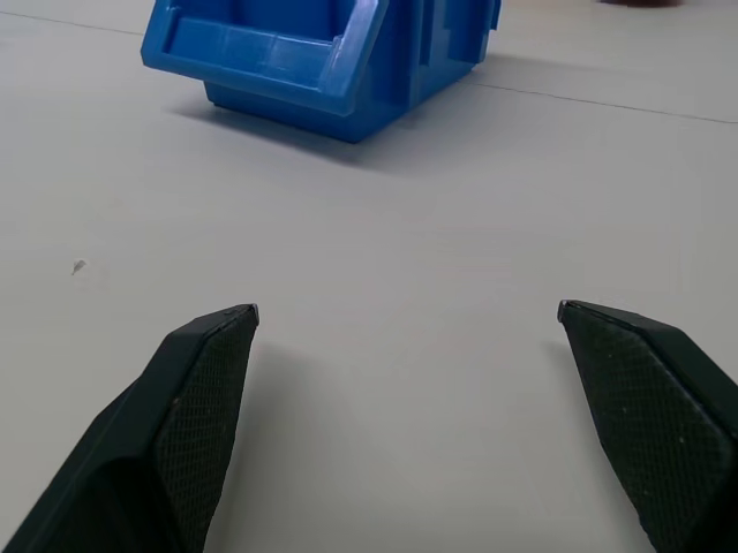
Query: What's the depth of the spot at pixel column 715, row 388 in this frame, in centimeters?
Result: 6.3 cm
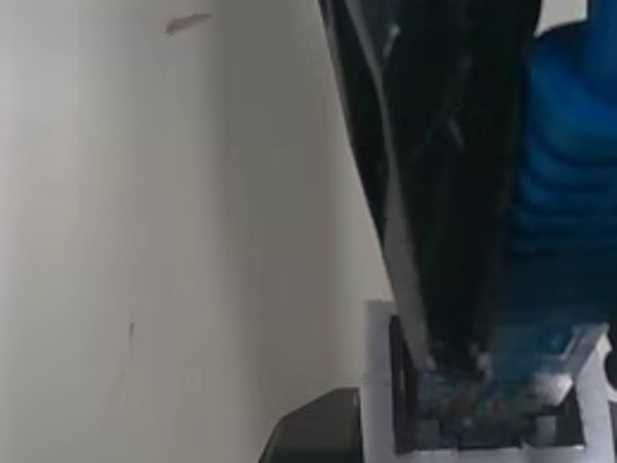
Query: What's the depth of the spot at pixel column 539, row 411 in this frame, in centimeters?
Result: 7.3 cm
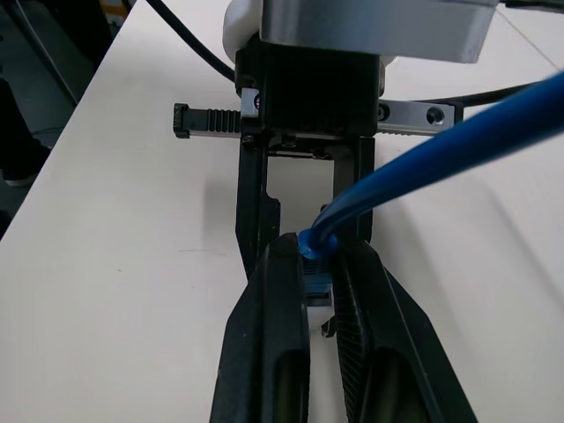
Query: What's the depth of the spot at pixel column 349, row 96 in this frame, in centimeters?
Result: 10.6 cm
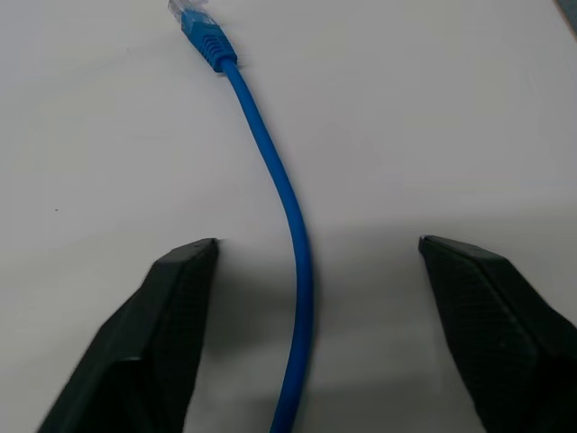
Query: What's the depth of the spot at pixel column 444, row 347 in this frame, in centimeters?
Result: 8.9 cm
